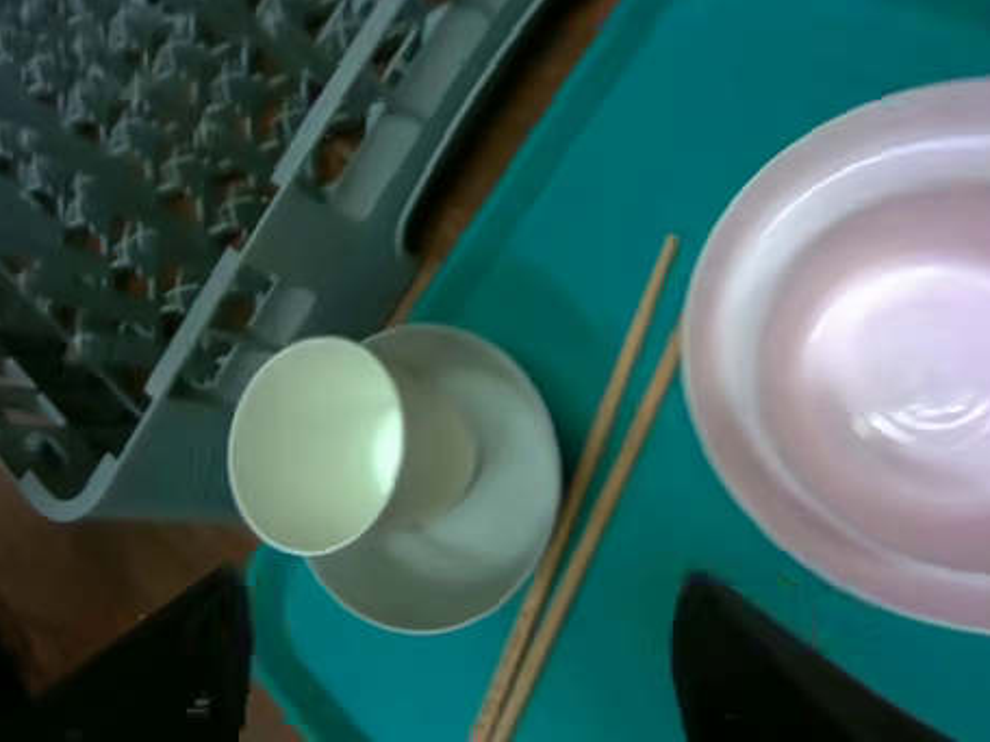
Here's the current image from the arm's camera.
Input: Tell me how wide the small white cup at (x=318, y=443) is.
(A) 0.04 m
(B) 0.08 m
(C) 0.13 m
(D) 0.06 m
Output: (B) 0.08 m
Input: Is the grey-blue bowl at (x=487, y=536) nearer the camera than the small white cup at (x=318, y=443), or is it the reverse?
(A) the small white cup
(B) the grey-blue bowl
Output: (A) the small white cup
Input: Which is the more distant of the pink bowl at (x=943, y=374) and the wooden chopsticks at (x=606, y=482)?
(A) the pink bowl
(B) the wooden chopsticks
Output: (B) the wooden chopsticks
Input: distance from camera to the white plate at (x=737, y=493)?
(A) 0.53 m
(B) 0.25 m
(C) 1.11 m
(D) 0.12 m
Output: (B) 0.25 m
